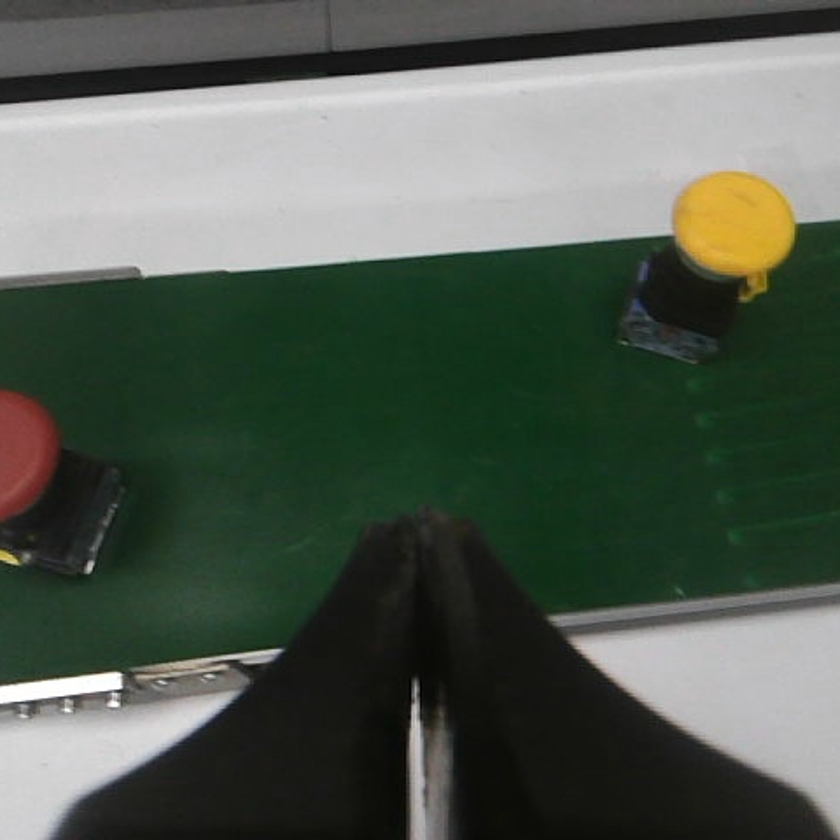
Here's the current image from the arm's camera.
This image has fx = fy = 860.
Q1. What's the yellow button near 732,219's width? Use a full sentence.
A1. A gripper closing on the yellow button near 732,219 needs an opening of about 3.8 cm.

